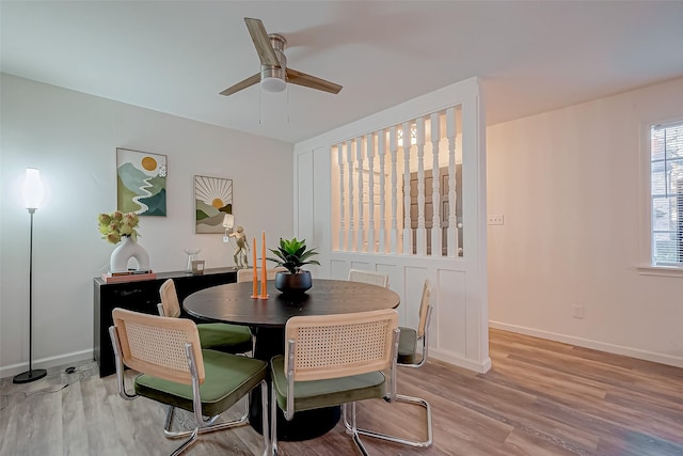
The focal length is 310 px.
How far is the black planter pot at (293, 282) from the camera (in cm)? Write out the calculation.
Opposite edges: (275, 283), (312, 281)
Physical span: about 23.4 cm
Span in the image = sqrt((312 - 275)^2 + (283 - 281)^2) = 37 px
Distance = focal length * physical span / span in the image = 310 * 23.4 / 37 = 196.1 cm
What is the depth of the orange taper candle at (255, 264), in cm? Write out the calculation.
Opposite edges: (255, 238), (255, 299)
Physical span: about 36.8 cm
Span in the image = 299 - 238 = 61 px
Distance = focal length * physical span / span in the image = 310 * 36.8 / 61 = 187.0 cm
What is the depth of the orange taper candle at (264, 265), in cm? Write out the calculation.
Opposite edges: (264, 232), (264, 299)
Physical span: about 40.0 cm
Span in the image = 299 - 232 = 67 px
Distance = focal length * physical span / span in the image = 310 * 40.0 / 67 = 185.1 cm
